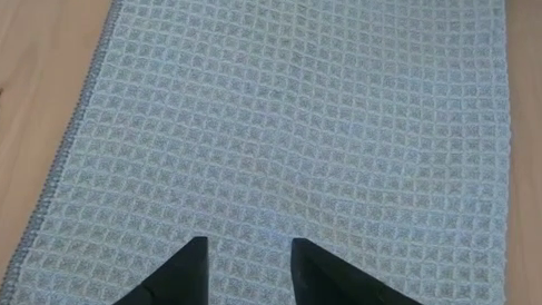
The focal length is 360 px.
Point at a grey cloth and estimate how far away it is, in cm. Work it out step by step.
Location: (288, 117)
Edge pixels: (42, 195), (506, 195)
Apparent size = 506 - 42 = 464 px
Physical size ≈ 21.2 cm
Distance from the camera = focal length × physical size / apparent size = 360 × 21.2 / 464 = 16.4 cm
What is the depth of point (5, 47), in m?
0.181
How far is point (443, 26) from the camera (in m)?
0.192
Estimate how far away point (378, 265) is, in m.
0.156
